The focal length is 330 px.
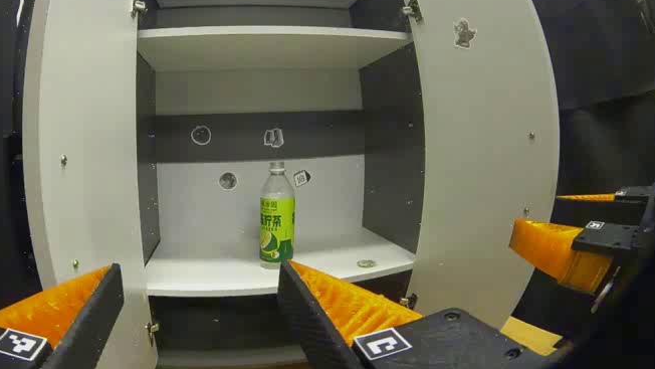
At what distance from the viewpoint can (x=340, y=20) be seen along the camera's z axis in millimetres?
657

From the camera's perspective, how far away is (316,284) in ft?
0.455

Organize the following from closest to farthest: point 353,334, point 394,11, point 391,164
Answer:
point 353,334 → point 394,11 → point 391,164

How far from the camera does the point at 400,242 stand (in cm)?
60.6

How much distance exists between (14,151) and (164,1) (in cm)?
74.0

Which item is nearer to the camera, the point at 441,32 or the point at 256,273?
the point at 441,32

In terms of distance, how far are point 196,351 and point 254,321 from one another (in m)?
0.162

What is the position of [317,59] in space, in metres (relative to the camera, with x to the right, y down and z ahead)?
(-0.006, -0.255, 0.553)

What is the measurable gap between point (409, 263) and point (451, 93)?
309mm

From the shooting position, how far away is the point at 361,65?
63.2 centimetres

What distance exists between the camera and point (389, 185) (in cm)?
63.3

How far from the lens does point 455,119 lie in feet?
1.387

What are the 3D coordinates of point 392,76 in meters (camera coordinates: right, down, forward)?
(0.132, -0.213, 0.565)

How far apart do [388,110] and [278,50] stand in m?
0.248

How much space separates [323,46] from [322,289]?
451 millimetres

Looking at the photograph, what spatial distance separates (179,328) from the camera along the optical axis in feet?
1.862

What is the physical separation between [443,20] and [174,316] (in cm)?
80.0

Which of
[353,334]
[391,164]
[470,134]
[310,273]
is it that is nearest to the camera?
[353,334]

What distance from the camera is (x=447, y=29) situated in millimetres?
394

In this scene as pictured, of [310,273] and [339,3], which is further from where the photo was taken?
[339,3]

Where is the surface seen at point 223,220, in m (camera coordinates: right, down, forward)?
(-0.198, 0.084, 0.604)

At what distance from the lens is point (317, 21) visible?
638 mm

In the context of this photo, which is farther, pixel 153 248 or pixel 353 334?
pixel 153 248
